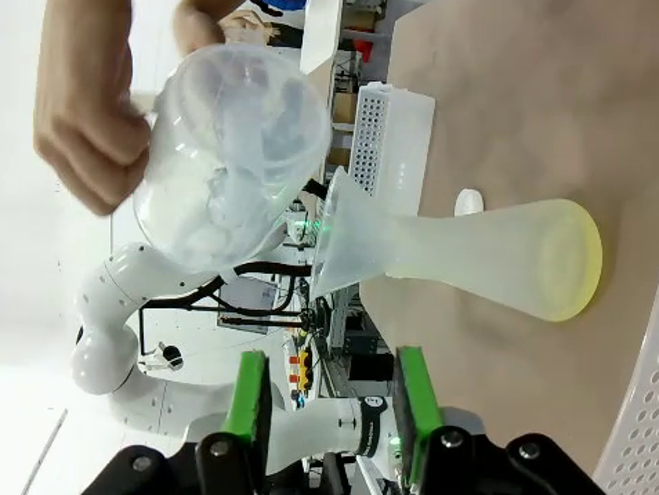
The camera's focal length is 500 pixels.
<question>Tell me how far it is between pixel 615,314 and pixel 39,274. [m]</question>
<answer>Around 4.878 meters</answer>
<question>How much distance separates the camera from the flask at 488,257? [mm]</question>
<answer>Around 354 millimeters</answer>
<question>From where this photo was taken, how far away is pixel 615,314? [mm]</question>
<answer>Around 339 millimeters</answer>
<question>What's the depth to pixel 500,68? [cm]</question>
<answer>Around 53.5 centimeters</answer>
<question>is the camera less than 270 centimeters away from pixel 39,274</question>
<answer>No</answer>
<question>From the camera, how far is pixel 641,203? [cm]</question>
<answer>Around 31.9 centimeters</answer>
